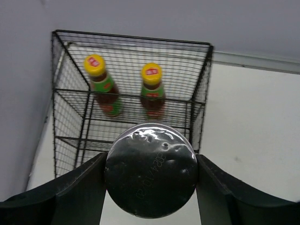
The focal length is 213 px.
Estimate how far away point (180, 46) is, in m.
0.602
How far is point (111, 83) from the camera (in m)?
0.374
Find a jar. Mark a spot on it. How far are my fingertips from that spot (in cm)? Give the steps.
Where the fingertips would meet: pixel (152, 157), depth ≈ 14.9 cm
Jar: pixel (150, 165), depth ≈ 12.3 cm
Forward = object depth − fingertip depth = 12.3 − 14.9 = -2.6 cm
Right of the fingertips ≈ 0.0 cm
Down from the fingertips ≈ 0.2 cm
Straight-line distance = √(forward² + right² + down²) = √((-2.6)² + 0.0² + 0.2²) = 2.6 cm
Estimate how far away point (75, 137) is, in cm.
52.9
